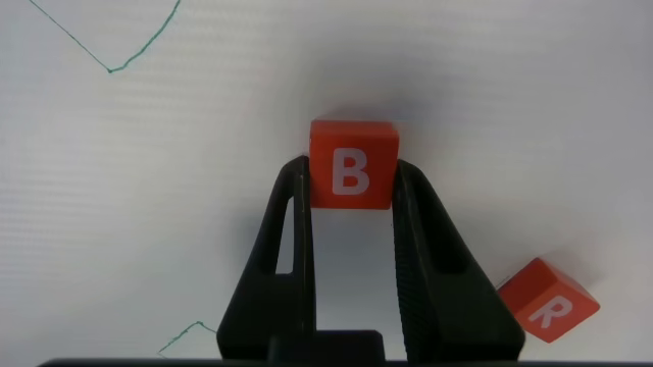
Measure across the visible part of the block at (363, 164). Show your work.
Real size ≈ 2.9 cm
Edges: (309, 163), (396, 165)
Size in the image = √((396 - 309)² + (165 - 163)²) = 87 px
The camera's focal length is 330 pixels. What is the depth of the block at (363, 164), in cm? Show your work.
Distance = focal length × real size / size in the image = 330 × 2.9 / 87 = 11.0 cm
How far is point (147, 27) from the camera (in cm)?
10.8
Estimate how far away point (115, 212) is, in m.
0.14
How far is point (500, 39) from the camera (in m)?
0.11
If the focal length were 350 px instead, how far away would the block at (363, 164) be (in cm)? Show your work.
Distance = focal length × real size / size in the image = 350 × 2.9 / 87 = 11.7 cm
